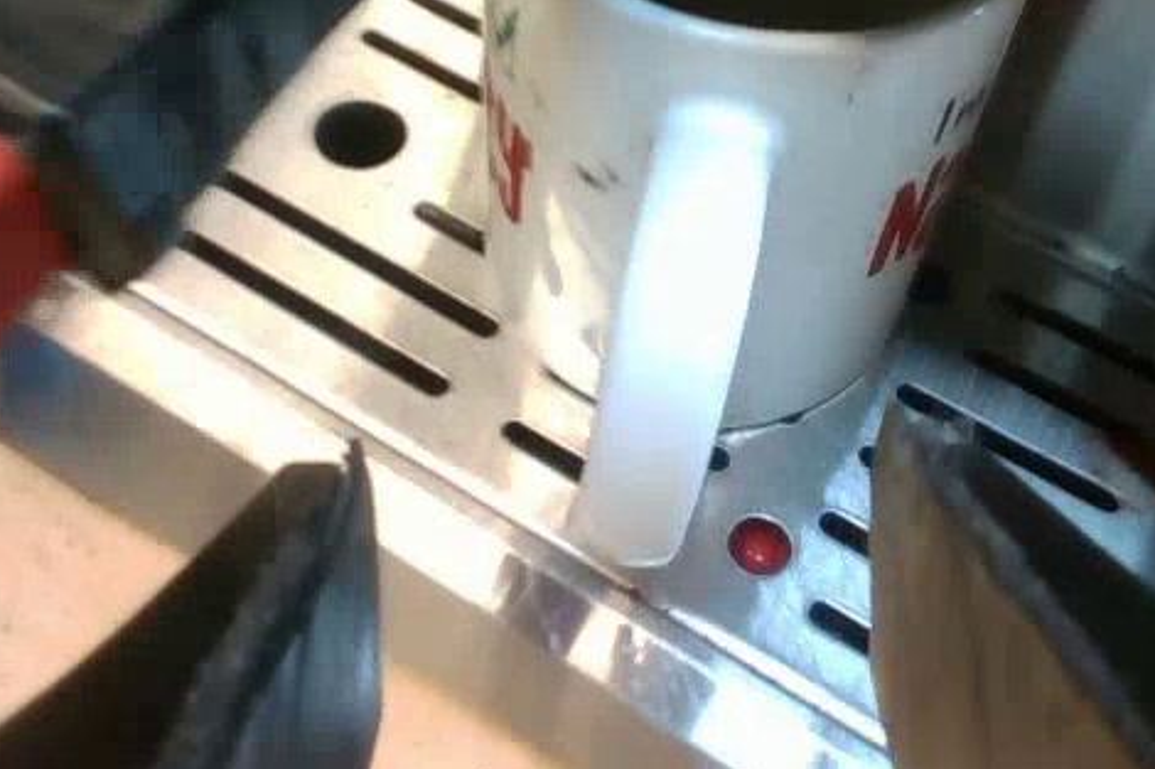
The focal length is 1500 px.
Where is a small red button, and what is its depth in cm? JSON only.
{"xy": [755, 541], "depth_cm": 24.9}
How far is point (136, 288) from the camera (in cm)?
27.5
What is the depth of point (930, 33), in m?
0.201
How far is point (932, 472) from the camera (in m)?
0.125
